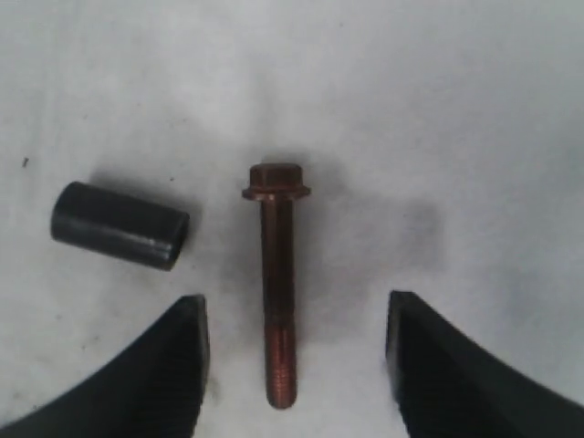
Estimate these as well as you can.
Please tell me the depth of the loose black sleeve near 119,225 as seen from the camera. 5 in.
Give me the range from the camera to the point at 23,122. 5 in.
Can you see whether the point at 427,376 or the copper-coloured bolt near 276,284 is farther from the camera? The copper-coloured bolt near 276,284.
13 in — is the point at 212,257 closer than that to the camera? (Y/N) Y.
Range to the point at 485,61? 6 in.
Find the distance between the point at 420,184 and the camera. 6 in.
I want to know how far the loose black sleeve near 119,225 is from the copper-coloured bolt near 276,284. 2 in.
